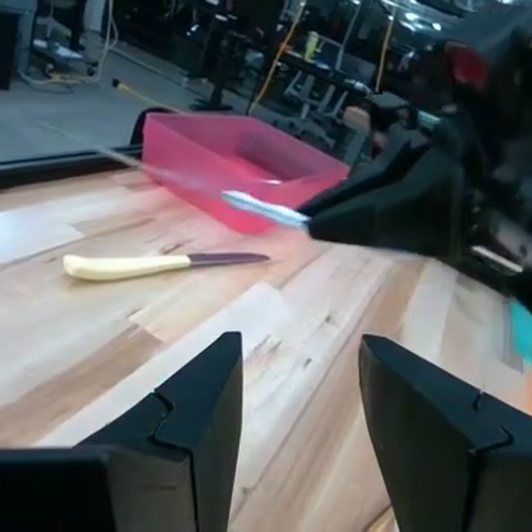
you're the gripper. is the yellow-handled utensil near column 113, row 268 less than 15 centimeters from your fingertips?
Nope.
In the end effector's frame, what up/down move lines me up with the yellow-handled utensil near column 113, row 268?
Down: 6.7 centimeters.
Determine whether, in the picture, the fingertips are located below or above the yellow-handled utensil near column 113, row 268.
Below.
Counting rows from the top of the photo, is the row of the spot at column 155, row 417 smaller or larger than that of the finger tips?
Larger.
